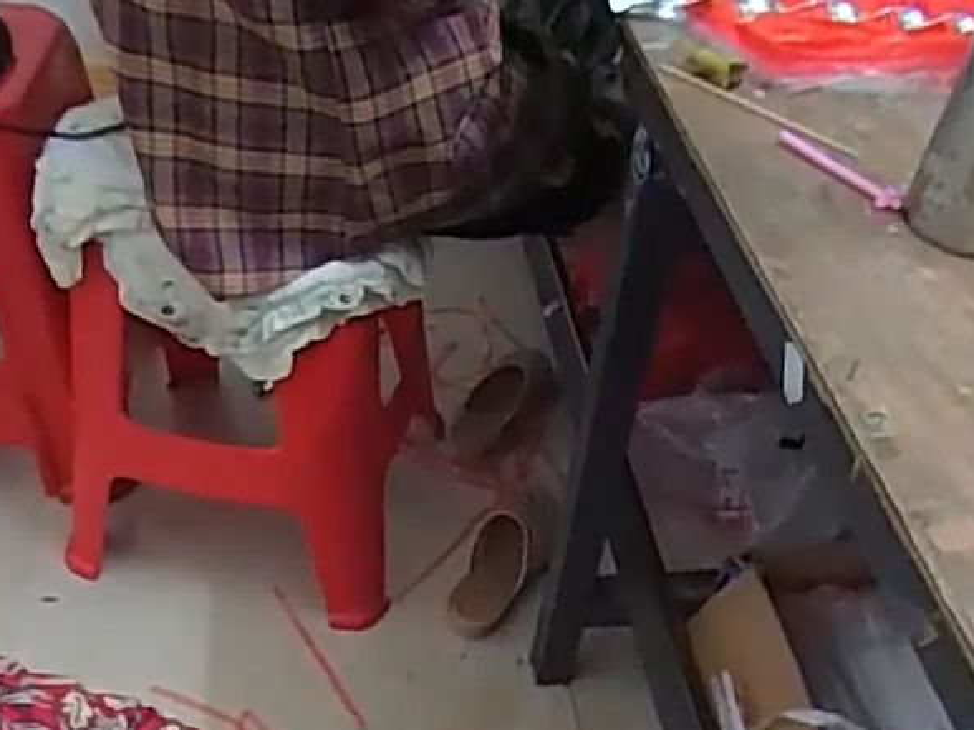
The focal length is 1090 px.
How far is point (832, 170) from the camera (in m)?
0.623
